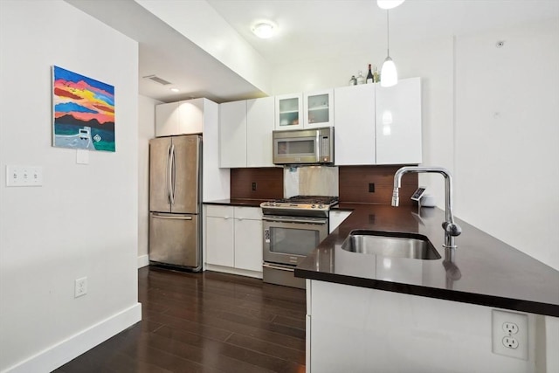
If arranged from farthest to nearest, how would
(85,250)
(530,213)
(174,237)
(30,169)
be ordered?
1. (174,237)
2. (530,213)
3. (85,250)
4. (30,169)

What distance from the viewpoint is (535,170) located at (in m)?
2.76

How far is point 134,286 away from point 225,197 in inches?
77.1

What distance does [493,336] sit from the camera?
0.74 metres

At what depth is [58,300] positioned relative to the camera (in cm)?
173

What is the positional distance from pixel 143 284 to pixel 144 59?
7.81 feet

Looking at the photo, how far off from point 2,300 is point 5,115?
100 centimetres

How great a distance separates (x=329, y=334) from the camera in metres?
0.92

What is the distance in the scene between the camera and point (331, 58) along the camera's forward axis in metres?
3.50

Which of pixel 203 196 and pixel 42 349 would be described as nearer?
pixel 42 349

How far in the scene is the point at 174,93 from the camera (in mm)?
3602

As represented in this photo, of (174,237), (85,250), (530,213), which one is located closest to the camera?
(85,250)

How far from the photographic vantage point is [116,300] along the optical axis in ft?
6.96

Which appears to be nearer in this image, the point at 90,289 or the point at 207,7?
the point at 90,289

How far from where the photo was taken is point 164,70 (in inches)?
111

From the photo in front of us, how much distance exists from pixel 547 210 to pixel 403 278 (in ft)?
9.82

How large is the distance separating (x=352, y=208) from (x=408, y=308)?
209 cm

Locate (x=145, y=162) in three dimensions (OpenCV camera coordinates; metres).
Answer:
(-1.85, -0.34, 3.76)

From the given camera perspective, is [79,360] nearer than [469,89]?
Yes

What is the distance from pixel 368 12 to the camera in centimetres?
258

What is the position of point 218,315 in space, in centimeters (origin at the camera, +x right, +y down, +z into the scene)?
(-52, 112, 235)

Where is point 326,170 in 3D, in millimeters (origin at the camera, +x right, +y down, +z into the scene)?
(610, -205, 3559)

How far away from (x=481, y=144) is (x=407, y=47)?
137cm
